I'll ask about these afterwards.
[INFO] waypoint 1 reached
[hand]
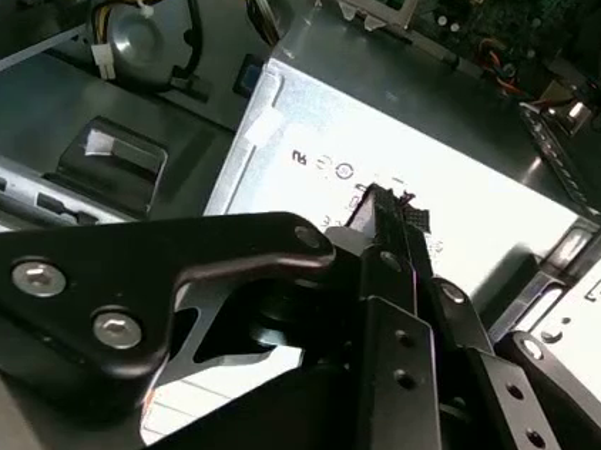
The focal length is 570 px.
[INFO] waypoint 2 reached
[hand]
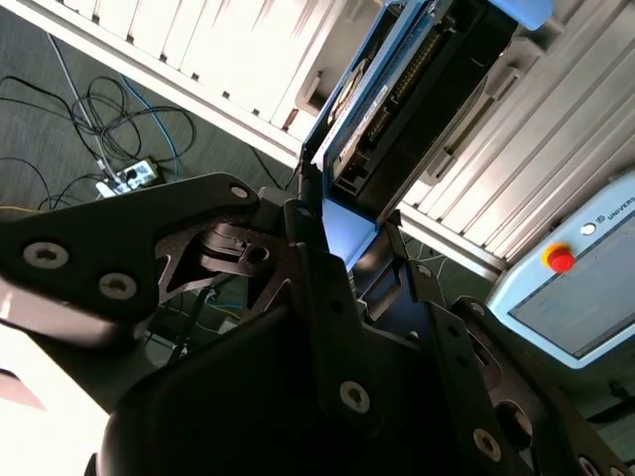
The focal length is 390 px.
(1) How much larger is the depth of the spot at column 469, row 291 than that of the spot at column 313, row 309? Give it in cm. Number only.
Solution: 155.7
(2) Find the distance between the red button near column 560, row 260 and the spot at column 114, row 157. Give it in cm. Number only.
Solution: 136.4
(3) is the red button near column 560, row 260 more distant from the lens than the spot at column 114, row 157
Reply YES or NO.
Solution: NO
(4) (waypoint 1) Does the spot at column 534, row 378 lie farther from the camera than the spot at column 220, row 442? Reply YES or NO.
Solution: YES
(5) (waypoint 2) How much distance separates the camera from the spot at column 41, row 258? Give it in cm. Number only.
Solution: 6.6
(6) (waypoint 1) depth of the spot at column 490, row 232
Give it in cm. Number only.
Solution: 21.2
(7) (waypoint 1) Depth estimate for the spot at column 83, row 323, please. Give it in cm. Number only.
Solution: 7.2
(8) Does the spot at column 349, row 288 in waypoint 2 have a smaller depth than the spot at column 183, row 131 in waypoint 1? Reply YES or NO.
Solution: YES
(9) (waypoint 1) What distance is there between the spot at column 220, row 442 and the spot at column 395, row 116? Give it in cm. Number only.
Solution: 15.3
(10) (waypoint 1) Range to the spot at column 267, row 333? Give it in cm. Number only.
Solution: 10.8
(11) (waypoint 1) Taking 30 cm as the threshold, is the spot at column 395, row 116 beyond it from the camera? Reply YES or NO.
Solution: NO
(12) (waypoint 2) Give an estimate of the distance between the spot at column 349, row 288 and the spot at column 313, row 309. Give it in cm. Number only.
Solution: 1.4
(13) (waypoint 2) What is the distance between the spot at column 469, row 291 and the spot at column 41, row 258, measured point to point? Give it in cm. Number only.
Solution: 173.1
